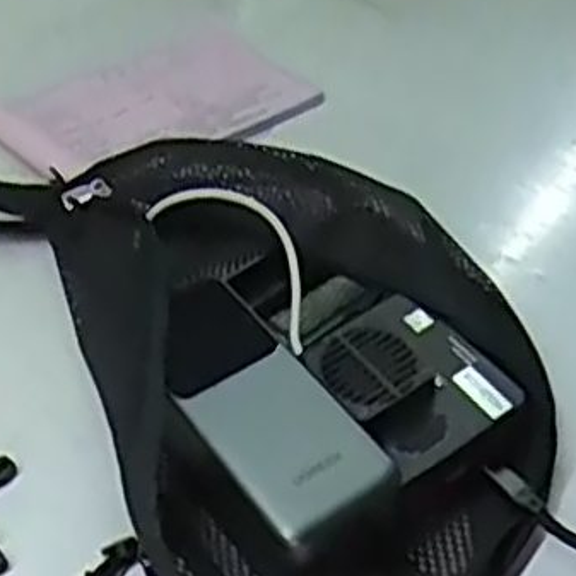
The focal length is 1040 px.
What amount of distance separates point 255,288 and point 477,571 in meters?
0.180

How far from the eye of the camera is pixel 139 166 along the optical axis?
0.528 m

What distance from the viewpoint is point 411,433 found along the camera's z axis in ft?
1.382

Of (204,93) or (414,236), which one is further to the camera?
(204,93)

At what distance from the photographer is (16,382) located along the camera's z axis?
0.464 m

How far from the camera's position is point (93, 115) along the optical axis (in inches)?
24.30

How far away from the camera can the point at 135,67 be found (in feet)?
2.135

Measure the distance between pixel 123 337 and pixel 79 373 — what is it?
45 millimetres

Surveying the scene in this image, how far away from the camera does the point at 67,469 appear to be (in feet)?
1.429

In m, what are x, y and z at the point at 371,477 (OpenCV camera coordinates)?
(0.030, 0.068, 0.383)

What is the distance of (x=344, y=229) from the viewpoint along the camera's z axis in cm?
50.4

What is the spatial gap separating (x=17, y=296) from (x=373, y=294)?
0.559 ft

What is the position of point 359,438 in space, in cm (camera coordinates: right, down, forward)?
(2.7, 5.6, 39.6)

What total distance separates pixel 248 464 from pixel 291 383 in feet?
0.134

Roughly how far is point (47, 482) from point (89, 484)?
0.058ft

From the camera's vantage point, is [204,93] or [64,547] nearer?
[64,547]

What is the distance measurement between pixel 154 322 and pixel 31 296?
4.04 inches

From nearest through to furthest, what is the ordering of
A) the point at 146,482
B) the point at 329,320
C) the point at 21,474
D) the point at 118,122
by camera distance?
the point at 146,482 < the point at 21,474 < the point at 329,320 < the point at 118,122

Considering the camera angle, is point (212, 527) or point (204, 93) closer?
point (212, 527)

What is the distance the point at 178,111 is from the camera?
2.015ft

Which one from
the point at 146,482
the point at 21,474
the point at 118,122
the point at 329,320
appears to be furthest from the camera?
the point at 118,122

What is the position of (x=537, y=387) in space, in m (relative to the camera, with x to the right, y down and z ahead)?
(0.107, 0.042, 0.458)

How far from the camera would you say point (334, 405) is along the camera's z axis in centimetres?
40.8
